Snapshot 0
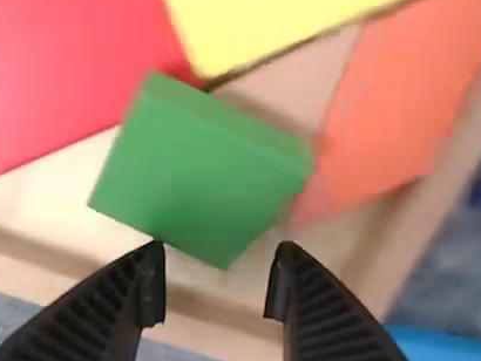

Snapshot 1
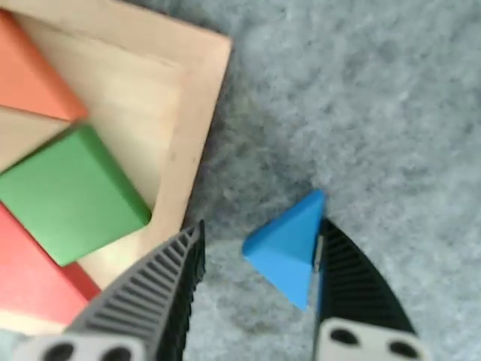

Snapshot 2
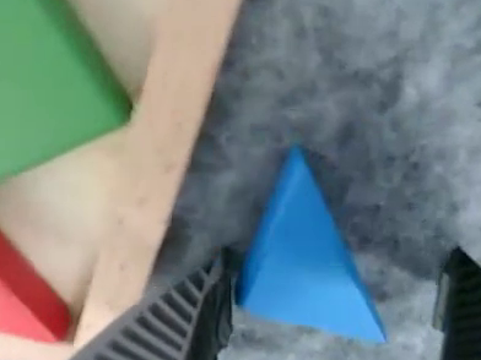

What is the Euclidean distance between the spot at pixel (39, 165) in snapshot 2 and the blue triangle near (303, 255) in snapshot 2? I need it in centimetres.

Approx. 4.9 centimetres

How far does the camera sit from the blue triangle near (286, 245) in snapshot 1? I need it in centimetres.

Approx. 11.1 centimetres

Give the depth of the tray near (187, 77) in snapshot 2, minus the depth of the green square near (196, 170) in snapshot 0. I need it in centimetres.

-2.1 centimetres

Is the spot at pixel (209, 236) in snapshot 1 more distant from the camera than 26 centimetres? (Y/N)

N

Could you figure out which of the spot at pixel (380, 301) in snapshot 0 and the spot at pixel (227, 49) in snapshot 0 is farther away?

The spot at pixel (380, 301) in snapshot 0

